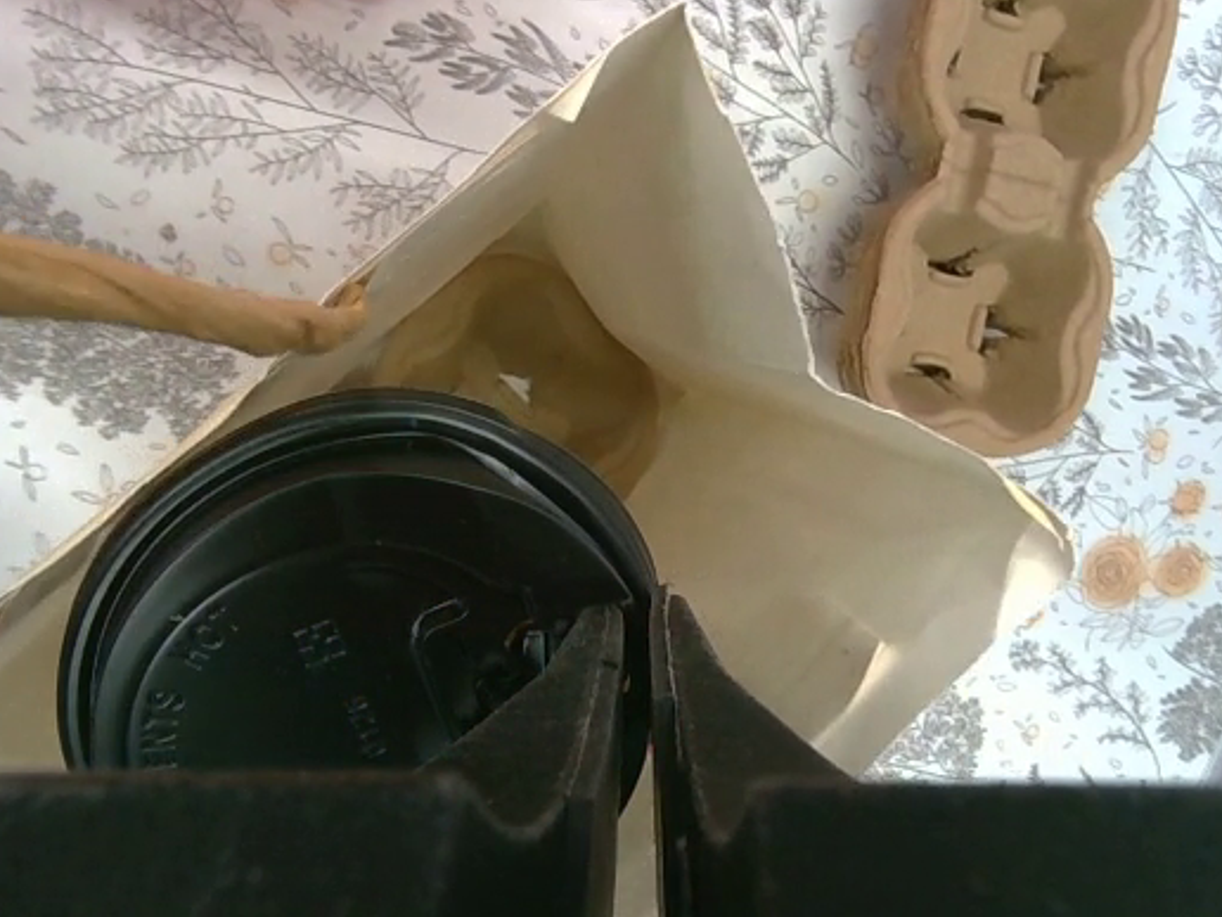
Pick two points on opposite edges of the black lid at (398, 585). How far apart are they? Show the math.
True size ≈ 7.8 cm
Edges: (91, 571), (649, 597)
Size in the image = sqrt((649 - 91)^2 + (597 - 571)^2) = 559 px
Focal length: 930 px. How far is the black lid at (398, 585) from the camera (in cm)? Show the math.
Depth = focal length * true size / size in the image = 930 * 7.8 / 559 = 13.0 cm
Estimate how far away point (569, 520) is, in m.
0.138
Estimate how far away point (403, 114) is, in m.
0.367
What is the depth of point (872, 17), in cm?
39.9
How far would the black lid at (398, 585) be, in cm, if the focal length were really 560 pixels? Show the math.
Depth = focal length * true size / size in the image = 560 * 7.8 / 559 = 7.8 cm
